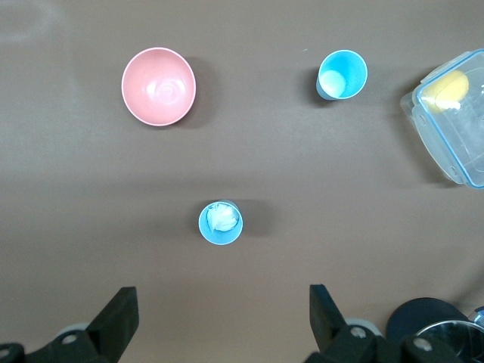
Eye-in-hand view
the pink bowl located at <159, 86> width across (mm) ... 131
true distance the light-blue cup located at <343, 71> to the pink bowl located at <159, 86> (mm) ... 342
